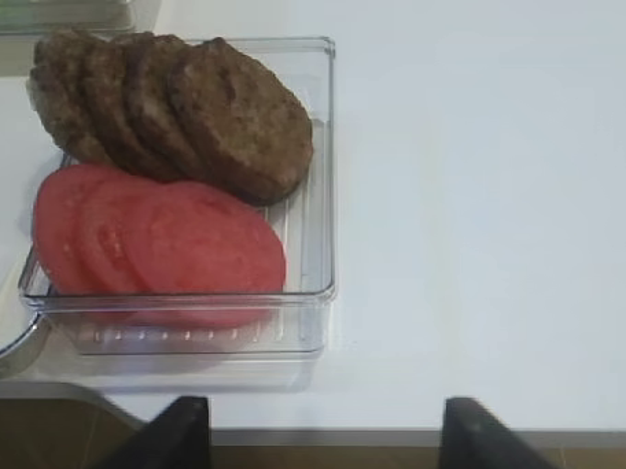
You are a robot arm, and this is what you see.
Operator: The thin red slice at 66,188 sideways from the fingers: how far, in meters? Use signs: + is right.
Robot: -0.115
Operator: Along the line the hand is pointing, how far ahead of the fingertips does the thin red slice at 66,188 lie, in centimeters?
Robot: 19.6
